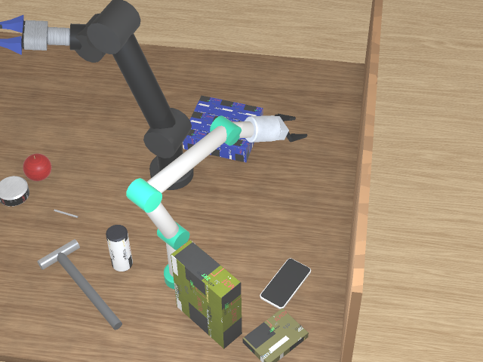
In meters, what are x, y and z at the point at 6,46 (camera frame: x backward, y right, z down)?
(-2.380, -0.618, -0.354)

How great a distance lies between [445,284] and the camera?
3227 millimetres

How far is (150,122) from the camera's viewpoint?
232.9 cm

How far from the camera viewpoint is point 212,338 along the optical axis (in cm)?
216.6

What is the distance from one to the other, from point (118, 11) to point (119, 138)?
1.770ft

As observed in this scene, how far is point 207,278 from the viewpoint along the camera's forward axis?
6.622 ft

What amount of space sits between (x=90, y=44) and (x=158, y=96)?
251mm

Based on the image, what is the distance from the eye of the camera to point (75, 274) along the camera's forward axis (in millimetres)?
2266

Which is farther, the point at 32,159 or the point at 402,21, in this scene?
the point at 402,21

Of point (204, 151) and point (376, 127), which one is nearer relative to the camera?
point (204, 151)

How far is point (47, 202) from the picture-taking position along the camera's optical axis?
2.452 m

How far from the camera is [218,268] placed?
203.5cm

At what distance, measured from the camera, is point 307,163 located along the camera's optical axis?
2535 millimetres

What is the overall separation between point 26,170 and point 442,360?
4.974ft

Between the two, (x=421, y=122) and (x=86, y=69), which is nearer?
(x=86, y=69)

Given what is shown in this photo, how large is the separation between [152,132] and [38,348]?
0.609 metres

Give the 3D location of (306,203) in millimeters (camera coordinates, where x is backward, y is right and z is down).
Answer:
(-2440, 176, 60)
